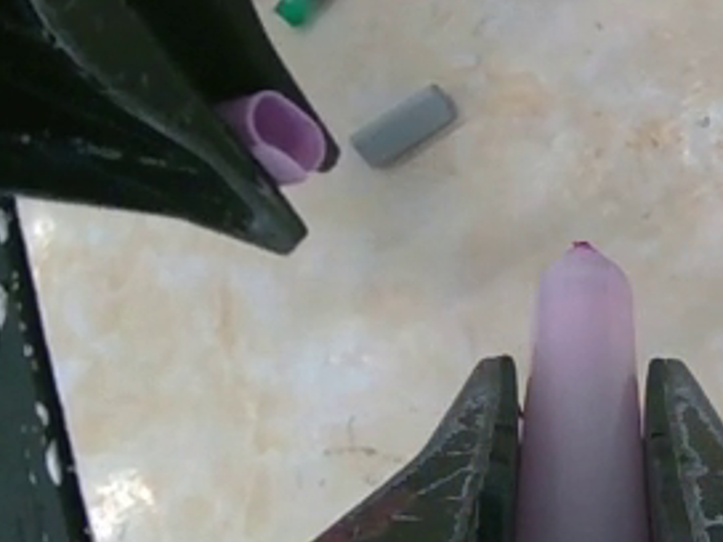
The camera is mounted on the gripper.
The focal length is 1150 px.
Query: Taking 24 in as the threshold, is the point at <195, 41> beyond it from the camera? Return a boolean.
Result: false
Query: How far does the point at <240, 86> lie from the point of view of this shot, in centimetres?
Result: 28.0 cm
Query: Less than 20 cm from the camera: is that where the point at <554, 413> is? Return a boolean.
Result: true
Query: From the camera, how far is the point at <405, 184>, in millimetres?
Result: 352 mm
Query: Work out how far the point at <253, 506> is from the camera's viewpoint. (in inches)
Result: 13.7 in
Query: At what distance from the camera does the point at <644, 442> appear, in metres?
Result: 0.122 m
